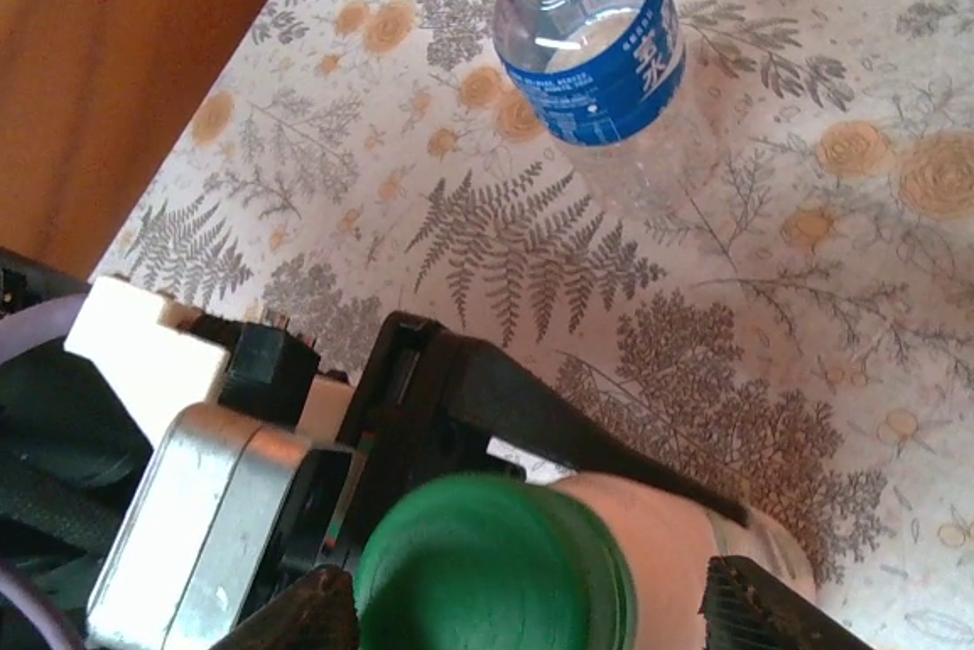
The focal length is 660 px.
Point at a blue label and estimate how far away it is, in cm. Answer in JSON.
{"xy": [606, 98], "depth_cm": 23.0}
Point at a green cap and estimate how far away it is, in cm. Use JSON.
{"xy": [493, 591], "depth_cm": 9.1}
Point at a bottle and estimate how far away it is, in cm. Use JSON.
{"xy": [588, 37], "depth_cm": 21.6}
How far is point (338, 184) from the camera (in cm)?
43.1
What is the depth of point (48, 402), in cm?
16.0
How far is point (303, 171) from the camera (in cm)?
45.2
